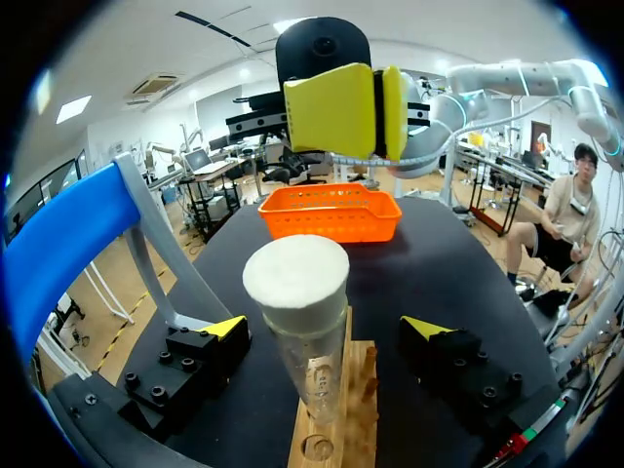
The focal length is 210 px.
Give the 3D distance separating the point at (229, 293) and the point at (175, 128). about 6.05 m
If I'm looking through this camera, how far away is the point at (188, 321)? about 0.26 m
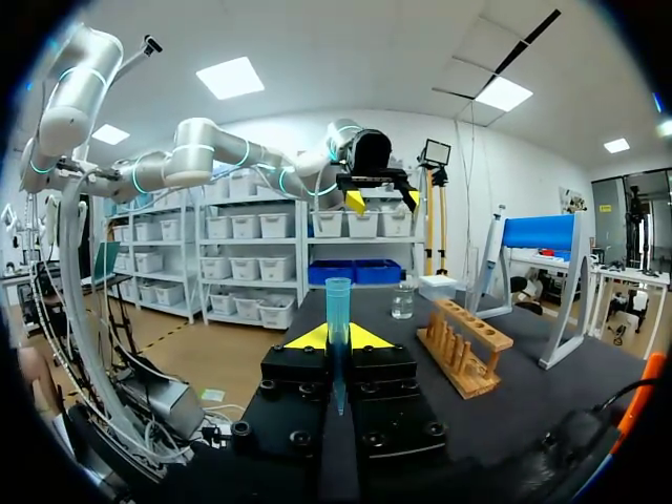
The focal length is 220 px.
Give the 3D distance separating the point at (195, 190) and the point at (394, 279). about 2.35 m
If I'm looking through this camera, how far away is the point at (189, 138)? about 0.43 m
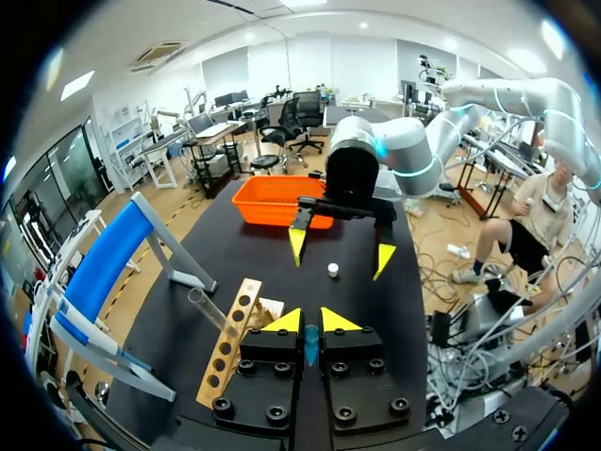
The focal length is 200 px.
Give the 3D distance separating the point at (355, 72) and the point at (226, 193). about 4.75 m
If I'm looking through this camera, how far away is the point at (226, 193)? about 0.75 m
